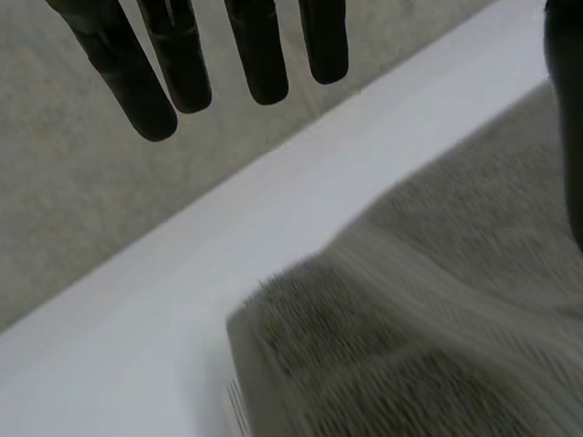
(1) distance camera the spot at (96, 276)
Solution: It's 0.550 metres away.
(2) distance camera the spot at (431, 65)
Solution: It's 0.613 metres away.
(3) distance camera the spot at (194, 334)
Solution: It's 0.321 metres away.
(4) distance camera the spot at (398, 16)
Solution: It's 0.679 metres away.
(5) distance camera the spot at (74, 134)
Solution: It's 0.543 metres away.
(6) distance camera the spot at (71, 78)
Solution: It's 0.531 metres away.
